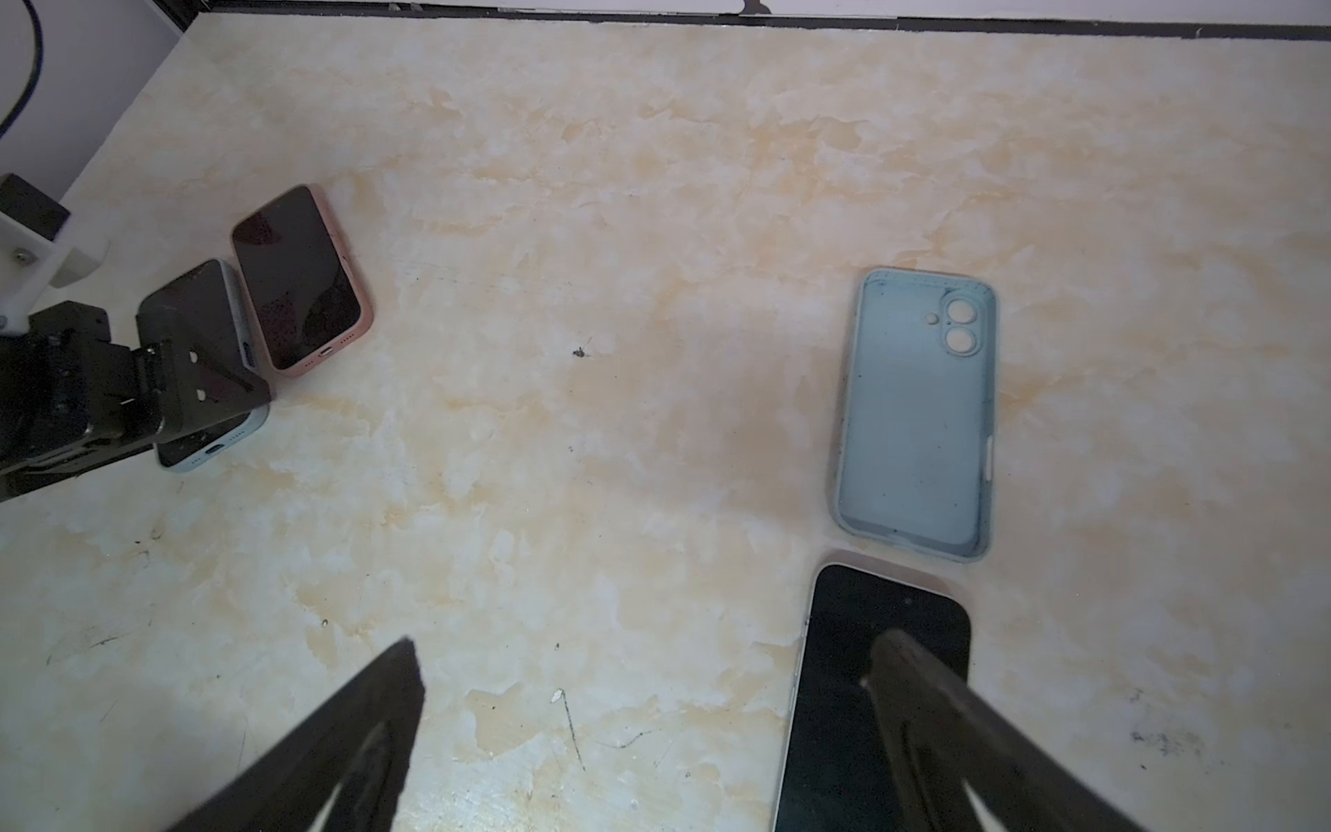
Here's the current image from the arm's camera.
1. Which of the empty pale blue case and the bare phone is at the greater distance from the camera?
The empty pale blue case.
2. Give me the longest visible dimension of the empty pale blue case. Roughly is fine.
15 cm.
